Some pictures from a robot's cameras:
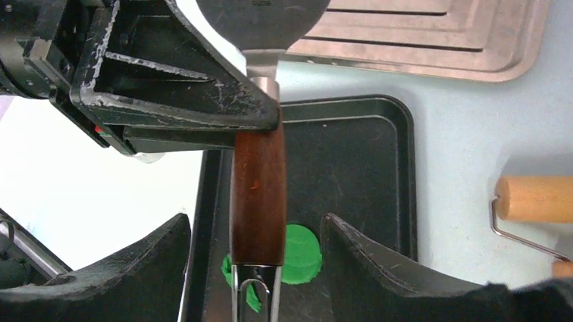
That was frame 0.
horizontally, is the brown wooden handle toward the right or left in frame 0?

Right.

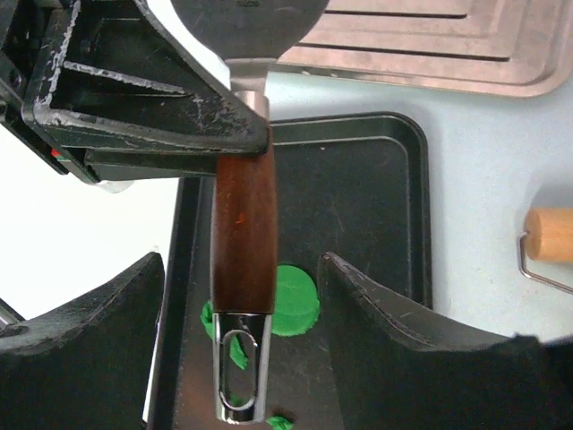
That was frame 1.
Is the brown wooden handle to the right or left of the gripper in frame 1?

Right.

